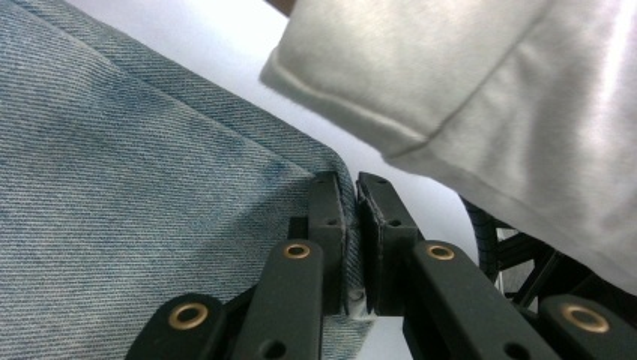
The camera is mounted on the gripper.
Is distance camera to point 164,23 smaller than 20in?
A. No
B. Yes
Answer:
B
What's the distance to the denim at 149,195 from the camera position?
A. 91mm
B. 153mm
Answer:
A
